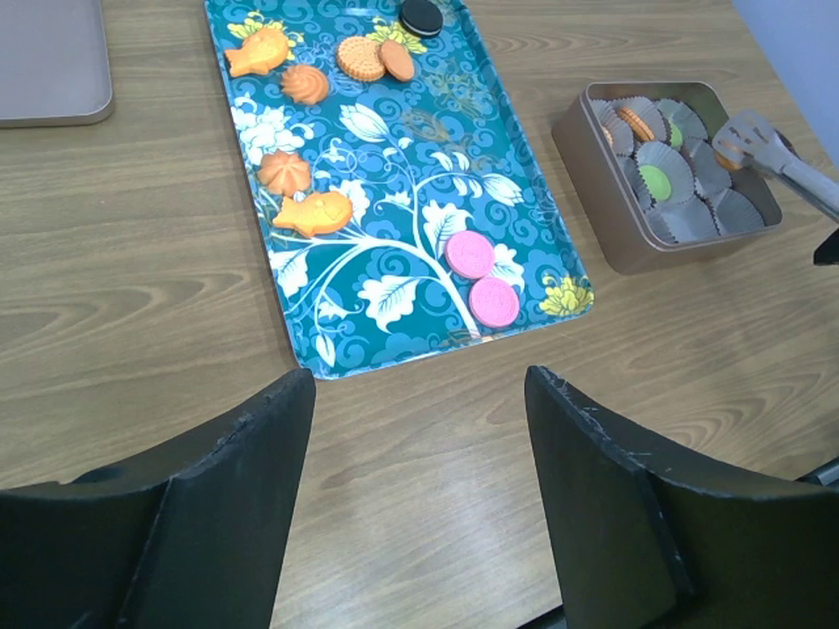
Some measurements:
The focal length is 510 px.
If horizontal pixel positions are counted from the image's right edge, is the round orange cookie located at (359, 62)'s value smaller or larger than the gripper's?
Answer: larger
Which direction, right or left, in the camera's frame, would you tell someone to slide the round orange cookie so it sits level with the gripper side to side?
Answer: right
